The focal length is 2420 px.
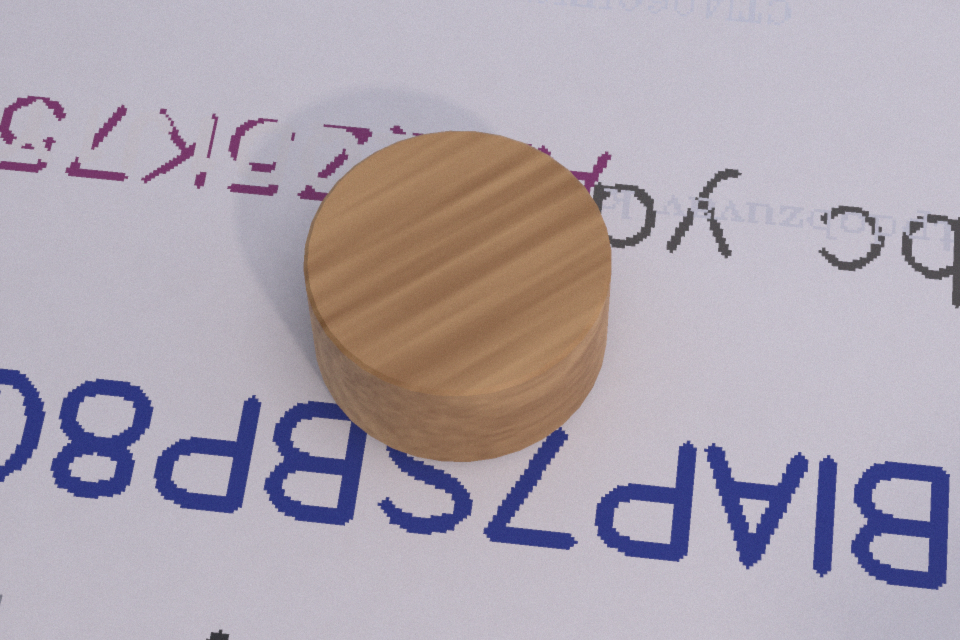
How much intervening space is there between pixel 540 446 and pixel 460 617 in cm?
3.7

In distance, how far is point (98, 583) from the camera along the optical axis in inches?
17.04

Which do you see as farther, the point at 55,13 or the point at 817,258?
the point at 55,13

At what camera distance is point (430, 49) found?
48.9cm

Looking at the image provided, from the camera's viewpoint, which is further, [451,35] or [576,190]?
[451,35]

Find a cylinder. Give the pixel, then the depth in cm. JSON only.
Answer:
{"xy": [458, 294], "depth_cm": 42.9}

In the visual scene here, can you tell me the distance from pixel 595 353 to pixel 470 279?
0.03m

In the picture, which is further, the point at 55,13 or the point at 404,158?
the point at 55,13

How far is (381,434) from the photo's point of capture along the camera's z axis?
0.44 m

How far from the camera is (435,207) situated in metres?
0.44

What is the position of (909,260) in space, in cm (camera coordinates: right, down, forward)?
(8.2, -1.1, 46.3)

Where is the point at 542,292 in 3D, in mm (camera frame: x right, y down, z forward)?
(11, -5, 429)

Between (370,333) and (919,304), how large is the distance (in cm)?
10.8

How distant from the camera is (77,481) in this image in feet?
1.45

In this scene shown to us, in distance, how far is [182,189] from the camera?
18.63 inches

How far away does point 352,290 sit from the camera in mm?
430

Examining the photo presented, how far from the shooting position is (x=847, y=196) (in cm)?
47.1
